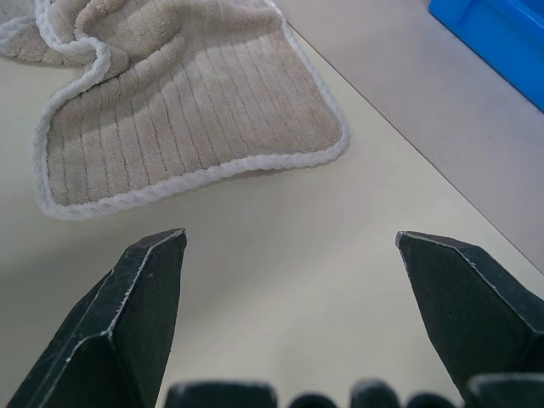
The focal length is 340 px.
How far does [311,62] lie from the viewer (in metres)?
0.295

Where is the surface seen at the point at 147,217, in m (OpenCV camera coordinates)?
(-0.071, 0.008, 0.197)

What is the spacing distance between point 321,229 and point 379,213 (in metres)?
0.048

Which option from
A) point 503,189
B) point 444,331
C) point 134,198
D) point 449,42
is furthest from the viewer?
point 449,42

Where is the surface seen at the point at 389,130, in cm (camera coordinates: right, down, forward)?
(10.1, -6.1, 27.9)

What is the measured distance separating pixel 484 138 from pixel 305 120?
0.171m

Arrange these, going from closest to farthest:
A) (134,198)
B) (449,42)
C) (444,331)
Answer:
(444,331) → (134,198) → (449,42)

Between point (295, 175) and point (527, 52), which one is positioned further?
point (527, 52)

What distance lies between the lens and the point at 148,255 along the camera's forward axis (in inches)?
2.88

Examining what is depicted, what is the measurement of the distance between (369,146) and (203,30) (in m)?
0.166

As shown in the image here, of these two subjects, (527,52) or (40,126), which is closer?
(40,126)

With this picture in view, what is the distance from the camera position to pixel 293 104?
0.264 metres

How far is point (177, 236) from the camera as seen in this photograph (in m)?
0.093

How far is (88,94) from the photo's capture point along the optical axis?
229 millimetres

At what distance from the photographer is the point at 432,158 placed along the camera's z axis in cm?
27.5

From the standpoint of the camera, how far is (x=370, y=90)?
29.6 cm

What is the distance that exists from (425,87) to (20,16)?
1.126 ft

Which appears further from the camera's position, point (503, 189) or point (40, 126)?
point (503, 189)

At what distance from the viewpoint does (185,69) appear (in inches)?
10.06

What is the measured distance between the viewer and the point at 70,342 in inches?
2.15

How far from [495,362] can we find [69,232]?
0.198 meters

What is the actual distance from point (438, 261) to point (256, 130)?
0.182 m

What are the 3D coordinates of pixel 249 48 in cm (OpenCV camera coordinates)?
(-1.6, -13.1, 28.3)
